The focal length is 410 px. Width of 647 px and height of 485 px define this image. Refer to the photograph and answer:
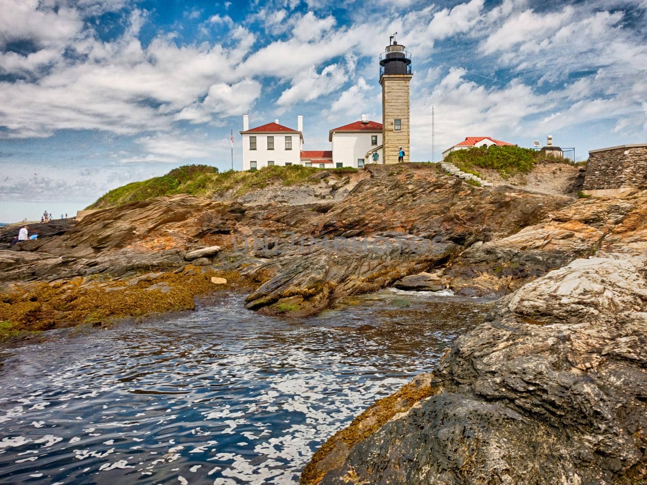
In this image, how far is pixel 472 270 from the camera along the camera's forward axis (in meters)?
20.2

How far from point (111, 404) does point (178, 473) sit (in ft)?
9.75

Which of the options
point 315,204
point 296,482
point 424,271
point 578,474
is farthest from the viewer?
point 315,204

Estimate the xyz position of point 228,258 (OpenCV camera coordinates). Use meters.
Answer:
(-5.64, 0.93, 24.63)

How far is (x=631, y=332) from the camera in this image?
166 inches

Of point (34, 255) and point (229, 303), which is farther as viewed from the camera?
point (34, 255)

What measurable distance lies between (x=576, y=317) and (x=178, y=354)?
9.05 m

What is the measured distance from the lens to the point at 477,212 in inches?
1004

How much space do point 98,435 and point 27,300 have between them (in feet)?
39.6

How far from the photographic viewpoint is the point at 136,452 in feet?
19.0

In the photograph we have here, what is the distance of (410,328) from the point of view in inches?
499

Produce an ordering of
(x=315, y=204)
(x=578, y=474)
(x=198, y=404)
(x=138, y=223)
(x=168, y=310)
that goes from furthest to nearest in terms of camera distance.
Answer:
1. (x=315, y=204)
2. (x=138, y=223)
3. (x=168, y=310)
4. (x=198, y=404)
5. (x=578, y=474)

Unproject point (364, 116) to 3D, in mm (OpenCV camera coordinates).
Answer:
(5614, -17178, 55775)

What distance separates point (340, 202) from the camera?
31.8m

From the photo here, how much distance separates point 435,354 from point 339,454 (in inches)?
218

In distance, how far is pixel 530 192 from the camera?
25.4 m

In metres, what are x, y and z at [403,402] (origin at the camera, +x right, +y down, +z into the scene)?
(1.02, 2.05, 5.24)

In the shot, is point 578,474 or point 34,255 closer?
point 578,474

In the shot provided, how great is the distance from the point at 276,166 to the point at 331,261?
30760 mm

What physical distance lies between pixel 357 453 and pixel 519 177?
38311mm

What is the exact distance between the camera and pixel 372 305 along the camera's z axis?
53.0 ft

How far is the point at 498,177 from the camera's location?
3829 cm

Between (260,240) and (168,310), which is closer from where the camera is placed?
(168,310)
